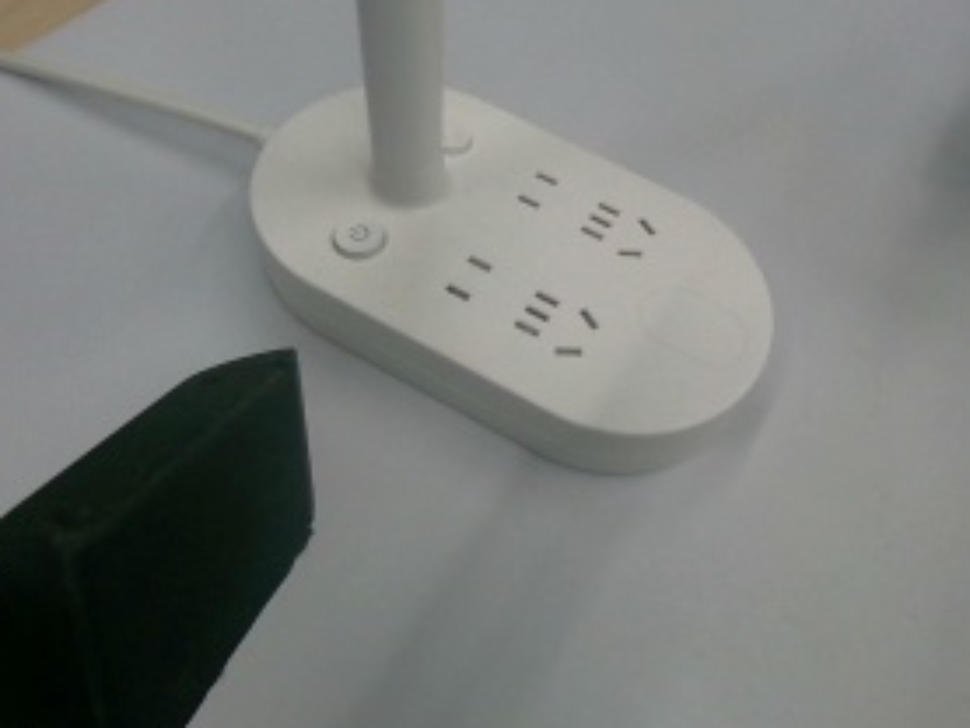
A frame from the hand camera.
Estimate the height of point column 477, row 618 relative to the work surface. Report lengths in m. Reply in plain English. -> Relative to the work surface, the height of point column 477, row 618 is 0.000 m.
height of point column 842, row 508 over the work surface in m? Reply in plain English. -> Point column 842, row 508 is 0.000 m above the work surface.
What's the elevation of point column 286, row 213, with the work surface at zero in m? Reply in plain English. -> Point column 286, row 213 is 0.030 m above the work surface.
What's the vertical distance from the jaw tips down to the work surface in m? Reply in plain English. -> The tool tip's height over the work surface is 0.127 m.
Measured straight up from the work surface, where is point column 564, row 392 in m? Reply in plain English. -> Measured up from the work surface, point column 564, row 392 is at 0.031 m.
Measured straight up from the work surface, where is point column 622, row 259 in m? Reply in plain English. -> Point column 622, row 259 is 0.031 m above the work surface.
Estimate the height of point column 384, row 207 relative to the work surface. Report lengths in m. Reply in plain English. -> Relative to the work surface, the height of point column 384, row 207 is 0.031 m.
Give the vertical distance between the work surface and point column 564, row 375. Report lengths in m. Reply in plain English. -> Point column 564, row 375 is 0.031 m above the work surface.
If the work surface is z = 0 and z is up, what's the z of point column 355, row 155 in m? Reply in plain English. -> Measured up from the work surface, point column 355, row 155 is at 0.031 m.
